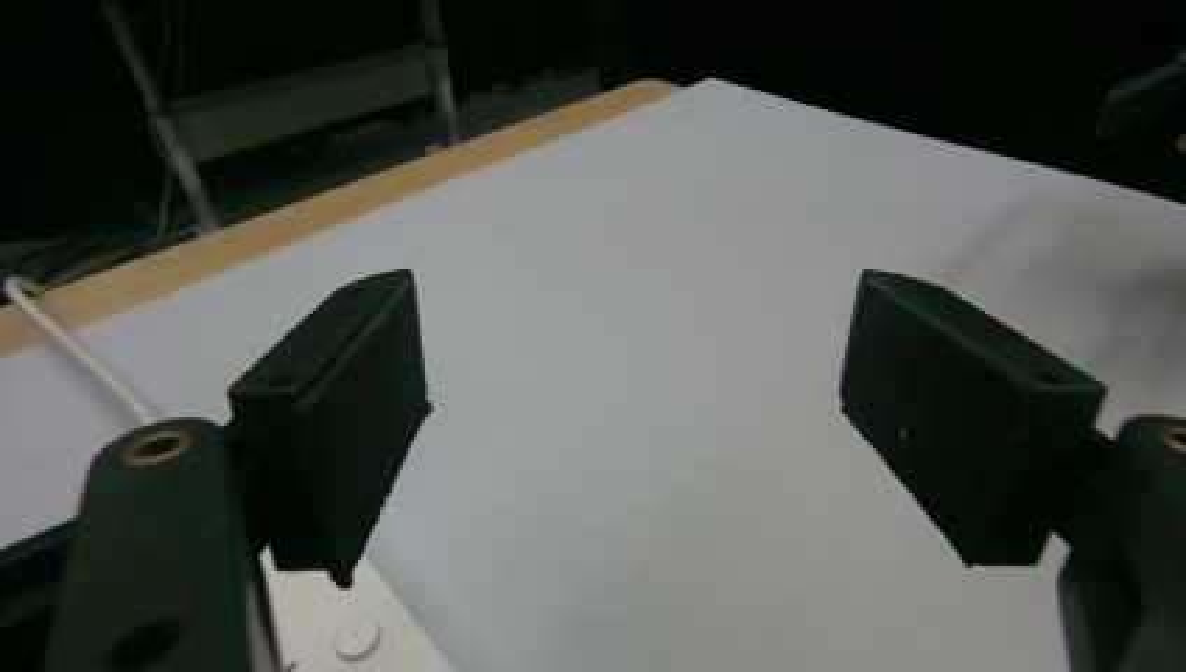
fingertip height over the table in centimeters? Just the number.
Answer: 17
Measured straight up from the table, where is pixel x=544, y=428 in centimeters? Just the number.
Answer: 0
